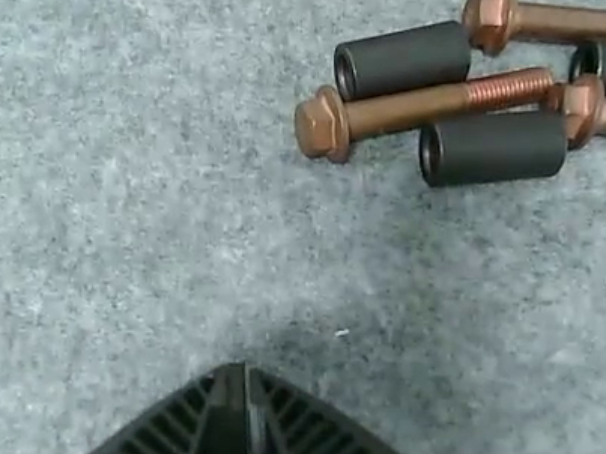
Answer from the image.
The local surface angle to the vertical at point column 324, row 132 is 54 deg.
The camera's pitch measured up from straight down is 26 deg.
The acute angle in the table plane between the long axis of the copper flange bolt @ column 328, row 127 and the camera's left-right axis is 22 deg.
